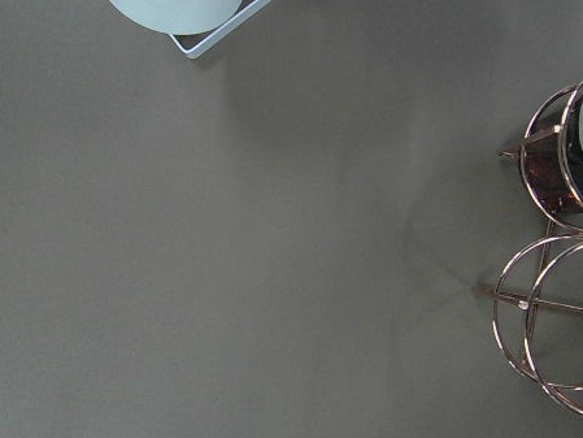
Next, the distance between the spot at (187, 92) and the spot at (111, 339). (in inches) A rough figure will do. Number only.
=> 7
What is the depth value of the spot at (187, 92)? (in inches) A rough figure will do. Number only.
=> 16
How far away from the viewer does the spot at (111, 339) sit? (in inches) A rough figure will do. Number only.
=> 16
